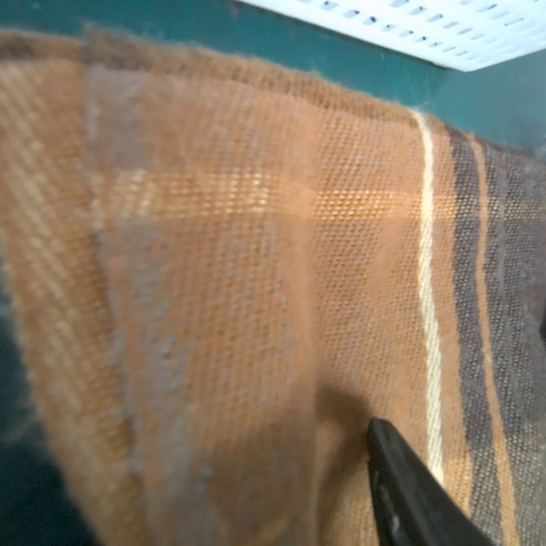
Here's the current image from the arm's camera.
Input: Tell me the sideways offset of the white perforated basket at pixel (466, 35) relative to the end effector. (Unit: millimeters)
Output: right by 79mm
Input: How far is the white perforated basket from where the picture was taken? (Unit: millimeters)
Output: 138mm
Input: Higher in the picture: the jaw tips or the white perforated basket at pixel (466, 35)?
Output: the white perforated basket at pixel (466, 35)
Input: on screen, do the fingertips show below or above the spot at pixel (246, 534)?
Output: above
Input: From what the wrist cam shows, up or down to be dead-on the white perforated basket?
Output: up
